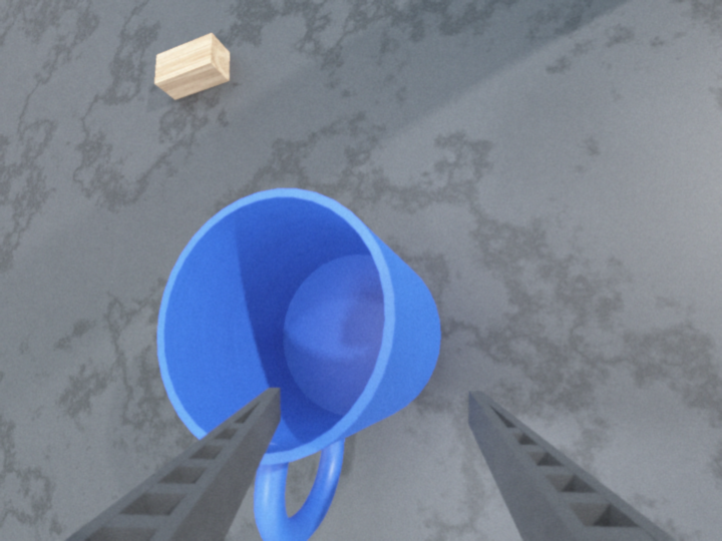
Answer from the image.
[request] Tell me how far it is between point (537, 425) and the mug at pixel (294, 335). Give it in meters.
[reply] approx 0.126 meters
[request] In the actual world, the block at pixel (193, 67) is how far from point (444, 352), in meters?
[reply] Close to 0.248 meters.
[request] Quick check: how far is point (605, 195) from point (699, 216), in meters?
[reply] Straight line: 0.036 meters.
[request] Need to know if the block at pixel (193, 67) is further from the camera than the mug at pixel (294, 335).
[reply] yep
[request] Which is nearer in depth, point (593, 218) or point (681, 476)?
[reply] Point (681, 476) is in front.
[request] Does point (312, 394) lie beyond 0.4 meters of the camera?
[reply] nope
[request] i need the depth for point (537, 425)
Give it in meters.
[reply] I'd say 0.169 meters.
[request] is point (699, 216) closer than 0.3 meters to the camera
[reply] yep
